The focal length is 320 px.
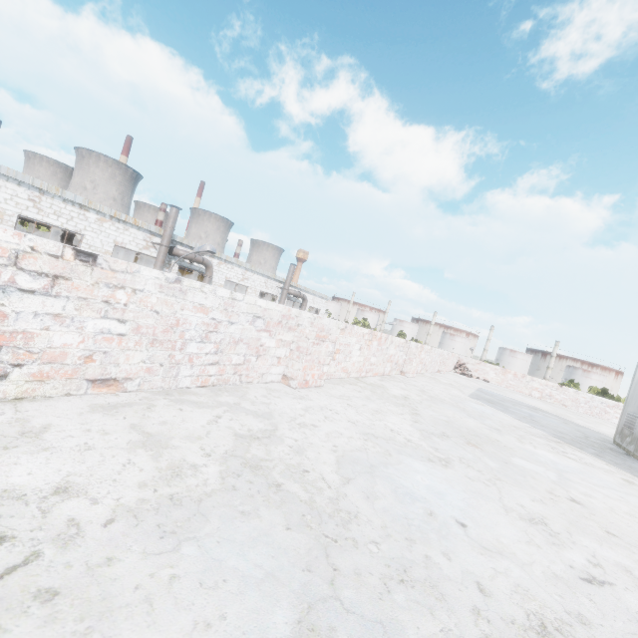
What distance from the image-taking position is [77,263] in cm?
164

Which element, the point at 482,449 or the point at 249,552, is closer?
the point at 249,552

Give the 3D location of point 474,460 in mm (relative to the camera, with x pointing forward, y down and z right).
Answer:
(2750, 1216, 1336)

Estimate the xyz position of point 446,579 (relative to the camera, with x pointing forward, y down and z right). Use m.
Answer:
(1.22, 1.00, 0.49)

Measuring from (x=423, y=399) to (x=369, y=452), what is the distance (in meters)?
3.05

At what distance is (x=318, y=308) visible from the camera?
40625mm

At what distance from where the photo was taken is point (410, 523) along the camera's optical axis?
1.52 m

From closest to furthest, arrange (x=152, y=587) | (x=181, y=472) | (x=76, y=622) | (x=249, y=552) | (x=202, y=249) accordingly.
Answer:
(x=76, y=622)
(x=152, y=587)
(x=249, y=552)
(x=181, y=472)
(x=202, y=249)

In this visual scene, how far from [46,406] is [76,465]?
57 cm

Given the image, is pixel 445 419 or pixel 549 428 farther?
pixel 549 428

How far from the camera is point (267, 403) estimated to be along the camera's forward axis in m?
2.63

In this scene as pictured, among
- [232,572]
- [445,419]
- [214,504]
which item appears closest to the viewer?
[232,572]

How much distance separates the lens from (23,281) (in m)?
1.49

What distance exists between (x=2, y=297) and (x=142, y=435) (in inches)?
34.8

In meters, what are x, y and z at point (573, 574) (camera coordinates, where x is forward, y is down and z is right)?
(1.50, 1.20, 1.20)

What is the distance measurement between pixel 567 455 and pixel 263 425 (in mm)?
4141

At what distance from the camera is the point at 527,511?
2033 millimetres

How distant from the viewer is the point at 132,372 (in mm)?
2031

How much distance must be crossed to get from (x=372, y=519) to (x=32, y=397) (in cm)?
179

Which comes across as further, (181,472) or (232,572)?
(181,472)

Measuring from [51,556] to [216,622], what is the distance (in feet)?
1.59

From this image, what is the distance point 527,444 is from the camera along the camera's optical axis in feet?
13.1

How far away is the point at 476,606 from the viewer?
113 cm
